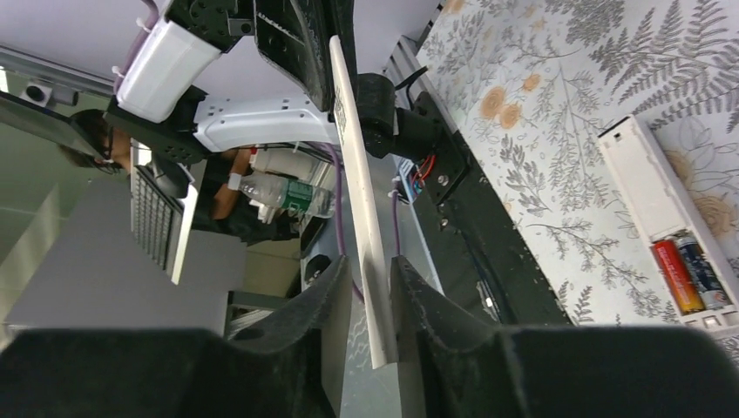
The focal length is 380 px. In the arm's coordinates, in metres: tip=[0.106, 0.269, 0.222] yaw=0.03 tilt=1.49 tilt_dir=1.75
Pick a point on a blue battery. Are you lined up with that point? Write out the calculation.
Blue battery: at (715, 298)
Going straight down, the gripper lands at: (370, 259)
Error right in the image ~ 0.034 m
Error up in the image ~ 0.003 m
Image right, in the arm's axes = (cos(yaw), sin(yaw)) = (cos(0.03), sin(0.03)) = (1.000, 0.030)
Image up, in the arm's axes = (-sin(yaw), cos(yaw)) = (-0.030, 1.000)
Move = error right * image right + error up * image up = 0.034 * (1.000, 0.030) + 0.003 * (-0.030, 1.000) = (0.034, 0.004) m
New position = tip + move = (0.106, 0.269) + (0.034, 0.004) = (0.140, 0.273) m
Length of the move = sqrt(0.034**2 + 0.004**2) = 0.034 m
Lined up (within 0.02 m)? 0.034 >= 0.02, so no
